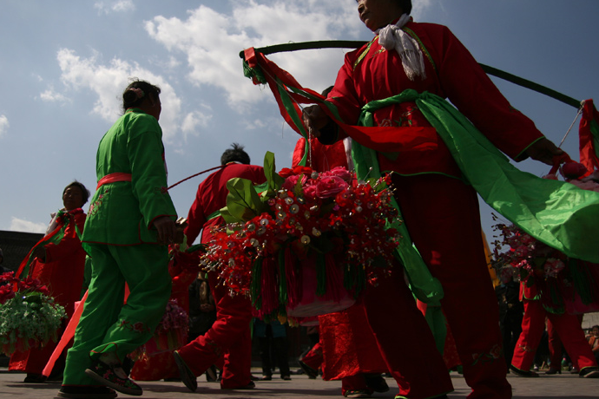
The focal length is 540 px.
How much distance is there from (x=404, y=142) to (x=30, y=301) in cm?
406

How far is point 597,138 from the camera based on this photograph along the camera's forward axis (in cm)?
315

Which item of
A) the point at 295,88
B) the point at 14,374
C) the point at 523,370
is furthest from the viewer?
the point at 14,374

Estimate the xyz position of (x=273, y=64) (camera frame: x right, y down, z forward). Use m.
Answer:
(-0.15, -0.74, 2.96)

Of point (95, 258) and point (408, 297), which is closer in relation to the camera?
point (408, 297)

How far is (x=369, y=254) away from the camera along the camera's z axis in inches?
87.4

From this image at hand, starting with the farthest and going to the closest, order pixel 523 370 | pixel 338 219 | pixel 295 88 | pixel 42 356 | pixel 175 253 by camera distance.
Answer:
1. pixel 523 370
2. pixel 42 356
3. pixel 175 253
4. pixel 295 88
5. pixel 338 219

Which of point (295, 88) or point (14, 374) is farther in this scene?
point (14, 374)

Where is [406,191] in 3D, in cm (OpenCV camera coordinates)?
(50, -4, 253)

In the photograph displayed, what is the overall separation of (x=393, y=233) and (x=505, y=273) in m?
0.86

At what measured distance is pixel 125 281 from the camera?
3.37 m

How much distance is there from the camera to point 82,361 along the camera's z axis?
10.0 ft

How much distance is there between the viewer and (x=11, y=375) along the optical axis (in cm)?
908

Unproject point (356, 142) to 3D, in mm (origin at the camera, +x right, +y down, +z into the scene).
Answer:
(285, -285, 2711)

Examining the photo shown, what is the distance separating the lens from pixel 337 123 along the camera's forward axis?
260 centimetres

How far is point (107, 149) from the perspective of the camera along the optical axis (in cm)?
351

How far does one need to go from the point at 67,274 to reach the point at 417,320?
4.36m

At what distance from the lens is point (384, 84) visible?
2.68 m

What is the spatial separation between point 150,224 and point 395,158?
1530mm

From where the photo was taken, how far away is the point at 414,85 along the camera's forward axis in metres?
2.61

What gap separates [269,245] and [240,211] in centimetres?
24

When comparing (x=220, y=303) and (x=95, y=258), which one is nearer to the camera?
(x=95, y=258)

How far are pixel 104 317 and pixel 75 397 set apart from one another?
453 mm
